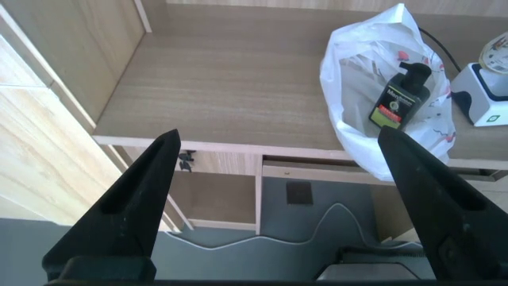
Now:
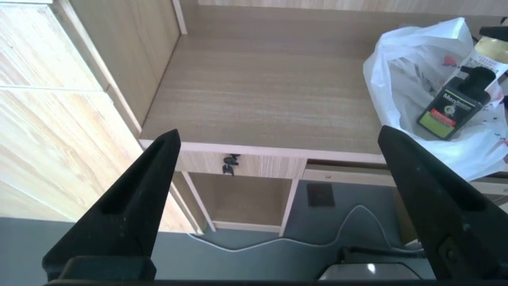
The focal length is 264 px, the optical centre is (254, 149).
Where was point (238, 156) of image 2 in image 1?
[193, 153]
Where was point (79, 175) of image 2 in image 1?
[42, 172]
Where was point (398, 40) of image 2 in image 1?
[351, 37]
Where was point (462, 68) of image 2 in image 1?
[401, 64]
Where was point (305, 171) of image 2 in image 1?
[263, 167]
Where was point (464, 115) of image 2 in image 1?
[407, 111]
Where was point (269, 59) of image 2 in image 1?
[230, 56]
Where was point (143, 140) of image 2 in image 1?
[97, 136]
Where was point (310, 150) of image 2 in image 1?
[260, 146]
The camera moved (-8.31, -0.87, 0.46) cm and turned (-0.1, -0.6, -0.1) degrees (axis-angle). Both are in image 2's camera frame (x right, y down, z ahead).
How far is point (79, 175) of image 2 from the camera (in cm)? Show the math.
In image 1: (42, 172)
Lens distortion: small
Corrected for the turn = (42, 172) rotated by (0.1, 0.6, 0.1) degrees = (47, 171)
Shift in x = 47 - 79 = -32 px
Pixels from centre = 47 - 254 = -207 px
Depth = (focal length × move right - pixels from centre × move ahead) / shift = (264 × (-8.31) - (-207) × 0.46) / (-32) = (-2193.84 - (-95.22)) / (-32) = -2098.62 / (-32) = 65.6 cm
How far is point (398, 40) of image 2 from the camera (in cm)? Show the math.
In image 1: (351, 37)
Lens distortion: small
Corrected for the turn = (351, 37) rotated by (0.1, 0.6, 0.1) degrees = (354, 36)
Shift in x = 354 - 398 = -44 px
Pixels from centre = 354 - 254 = 100 px
Depth = (focal length × move right - pixels from centre × move ahead) / shift = (264 × (-8.31) - 100 × 0.46) / (-44) = (-2193.84 - 46) / (-44) = -2239.84 / (-44) = 50.9 cm
